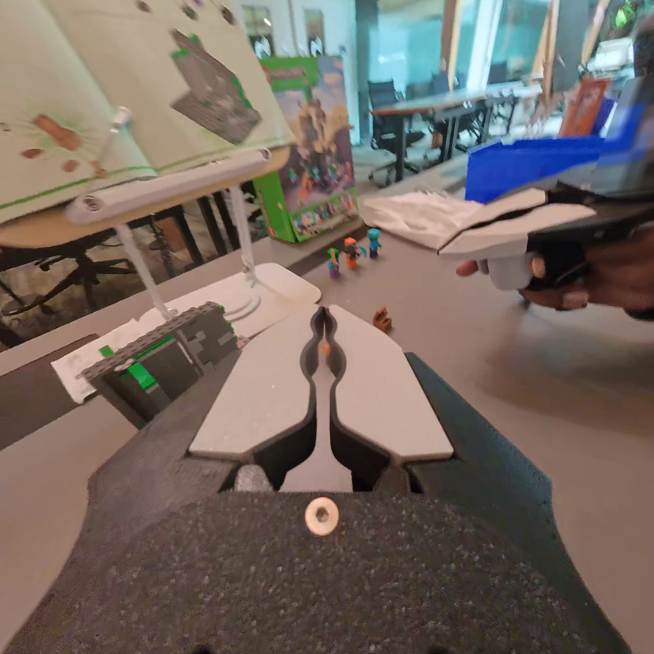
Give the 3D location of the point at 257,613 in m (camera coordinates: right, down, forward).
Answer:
(-0.010, 0.040, 0.039)

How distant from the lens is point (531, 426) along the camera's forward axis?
215mm

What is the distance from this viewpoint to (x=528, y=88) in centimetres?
409.0

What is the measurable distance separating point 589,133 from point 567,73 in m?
0.175

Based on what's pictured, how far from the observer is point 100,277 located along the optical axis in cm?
217.2

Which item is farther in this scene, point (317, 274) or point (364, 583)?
point (317, 274)

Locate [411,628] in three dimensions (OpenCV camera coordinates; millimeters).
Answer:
(12, 41, 38)

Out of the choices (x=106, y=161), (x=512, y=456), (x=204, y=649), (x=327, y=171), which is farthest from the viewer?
(x=327, y=171)

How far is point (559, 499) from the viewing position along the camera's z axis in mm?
177

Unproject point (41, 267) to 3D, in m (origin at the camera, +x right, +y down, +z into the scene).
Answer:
(-1.752, -0.367, 1.685)

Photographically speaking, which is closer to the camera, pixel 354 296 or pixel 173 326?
pixel 173 326

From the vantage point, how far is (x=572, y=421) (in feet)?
0.705

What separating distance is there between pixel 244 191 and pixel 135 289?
1142mm

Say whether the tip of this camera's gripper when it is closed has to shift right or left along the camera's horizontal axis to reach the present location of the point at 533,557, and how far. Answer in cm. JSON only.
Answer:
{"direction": "right", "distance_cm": 3.7}

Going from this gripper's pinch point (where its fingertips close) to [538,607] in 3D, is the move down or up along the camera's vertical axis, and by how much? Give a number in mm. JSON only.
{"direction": "down", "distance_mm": 50}

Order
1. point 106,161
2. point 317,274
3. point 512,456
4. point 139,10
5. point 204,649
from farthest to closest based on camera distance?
point 317,274, point 139,10, point 106,161, point 512,456, point 204,649

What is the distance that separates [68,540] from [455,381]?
32.0 cm

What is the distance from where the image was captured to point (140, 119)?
0.799 feet

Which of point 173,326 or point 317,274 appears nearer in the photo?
point 173,326

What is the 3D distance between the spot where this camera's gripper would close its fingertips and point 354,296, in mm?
243

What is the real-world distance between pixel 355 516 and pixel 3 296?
3296 millimetres

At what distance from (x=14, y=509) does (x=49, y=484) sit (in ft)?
0.072

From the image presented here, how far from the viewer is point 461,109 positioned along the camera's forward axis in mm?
2920

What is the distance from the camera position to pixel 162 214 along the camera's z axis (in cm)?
140.6

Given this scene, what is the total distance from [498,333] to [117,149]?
1.287ft

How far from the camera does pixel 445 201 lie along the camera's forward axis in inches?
22.49

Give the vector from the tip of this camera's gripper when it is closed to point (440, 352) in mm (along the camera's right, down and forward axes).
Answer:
(119, 35, 141)
